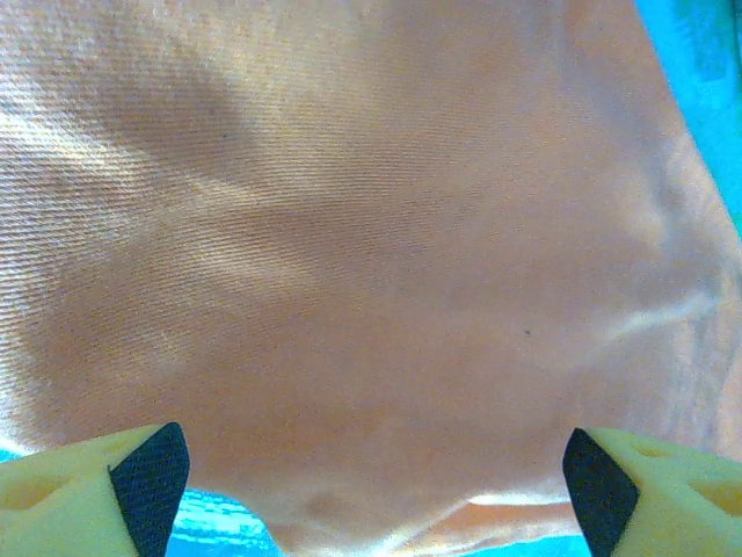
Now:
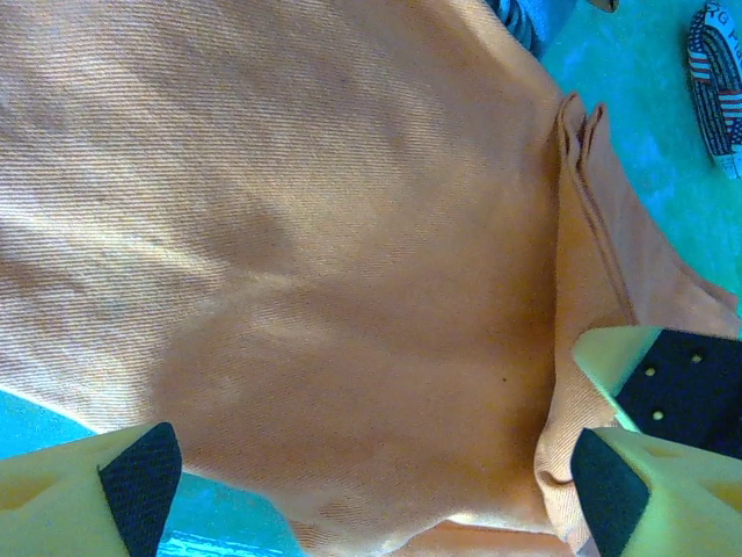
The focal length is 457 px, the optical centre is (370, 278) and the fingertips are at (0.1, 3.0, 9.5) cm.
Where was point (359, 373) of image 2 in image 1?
[353, 324]
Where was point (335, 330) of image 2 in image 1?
[319, 268]
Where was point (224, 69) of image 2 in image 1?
out of view
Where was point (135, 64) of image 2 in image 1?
out of view
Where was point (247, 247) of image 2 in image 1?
[180, 134]
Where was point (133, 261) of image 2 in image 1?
out of view
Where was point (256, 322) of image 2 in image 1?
[205, 255]
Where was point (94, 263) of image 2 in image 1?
out of view
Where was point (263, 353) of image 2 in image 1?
[217, 300]
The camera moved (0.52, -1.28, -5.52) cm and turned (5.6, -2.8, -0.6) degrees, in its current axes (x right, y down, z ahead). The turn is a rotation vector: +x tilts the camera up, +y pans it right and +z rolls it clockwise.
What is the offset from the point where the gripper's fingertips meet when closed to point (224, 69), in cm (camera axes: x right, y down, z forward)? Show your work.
Same point in image 1: out of view, so can't triangulate
Depth by eye: about 15.0 cm
Right of the camera = (x - centre x) * depth / focal length = (224 - 370) * 15.0 / 457 = -4.8 cm
Down from the camera = (y - centre y) * depth / focal length = (69 - 278) * 15.0 / 457 = -6.9 cm
Offset = (right, down, depth) - fingertips = (-4.8, -6.9, 15.0) - (0.1, 3.0, 9.5) = (-4.9, -9.9, 5.5) cm
Between the fingers? no
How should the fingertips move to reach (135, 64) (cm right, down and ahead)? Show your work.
Same point in image 1: out of view, so can't triangulate
Depth by eye: about 13.7 cm
Right of the camera: about -7.2 cm
Down from the camera: about -6.5 cm
Offset = (right, down, depth) - fingertips = (-7.2, -6.5, 13.7) - (0.1, 3.0, 9.5) = (-7.3, -9.5, 4.2) cm
Between the fingers? no
